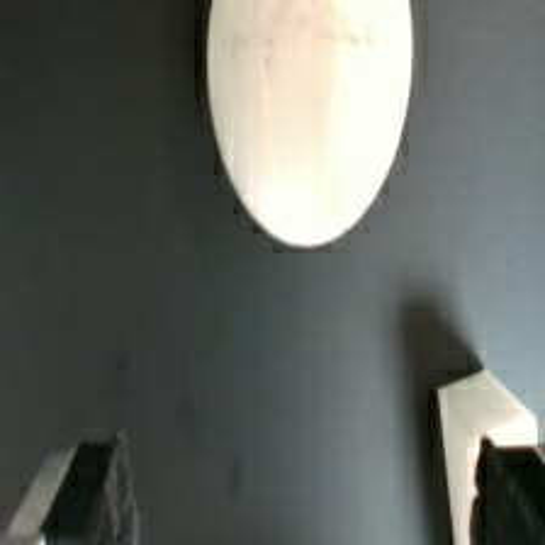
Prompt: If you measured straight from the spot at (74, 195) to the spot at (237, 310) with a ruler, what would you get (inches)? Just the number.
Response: 2.7

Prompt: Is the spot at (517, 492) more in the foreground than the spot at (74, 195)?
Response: yes

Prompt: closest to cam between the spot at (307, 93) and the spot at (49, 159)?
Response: spot at (307, 93)

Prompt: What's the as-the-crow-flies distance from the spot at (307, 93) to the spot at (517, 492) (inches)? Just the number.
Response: 2.6

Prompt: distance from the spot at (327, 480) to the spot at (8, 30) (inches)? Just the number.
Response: 6.3

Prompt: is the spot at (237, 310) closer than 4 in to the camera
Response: no

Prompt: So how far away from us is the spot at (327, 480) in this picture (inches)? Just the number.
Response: 6.4

